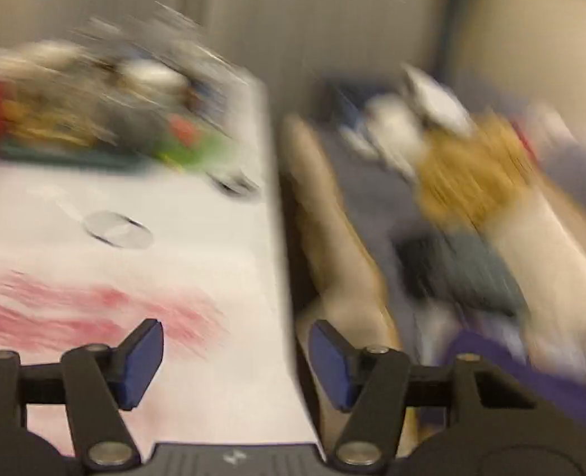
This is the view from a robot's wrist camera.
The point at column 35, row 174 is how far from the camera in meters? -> Roughly 0.51 m from the viewpoint.
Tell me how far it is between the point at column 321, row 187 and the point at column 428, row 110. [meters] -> approx 0.60 m
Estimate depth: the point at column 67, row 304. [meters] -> Approximately 0.33 m.
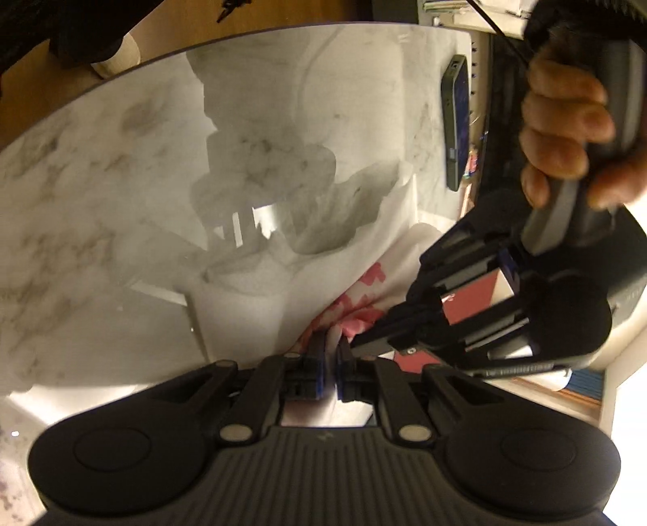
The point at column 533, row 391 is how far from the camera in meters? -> Roughly 2.03 m from the viewpoint.
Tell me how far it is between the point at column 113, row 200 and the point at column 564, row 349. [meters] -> approx 0.17 m
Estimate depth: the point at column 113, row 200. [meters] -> Approximately 0.06 m.
